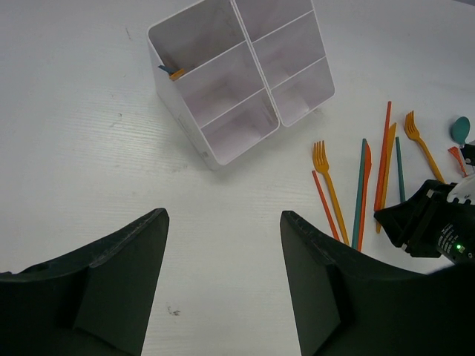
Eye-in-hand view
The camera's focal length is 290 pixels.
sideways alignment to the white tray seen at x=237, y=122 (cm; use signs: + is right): 0.9
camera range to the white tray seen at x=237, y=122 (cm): 41.0
